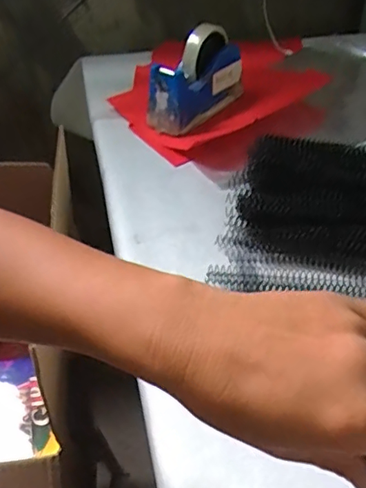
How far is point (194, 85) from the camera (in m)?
0.69
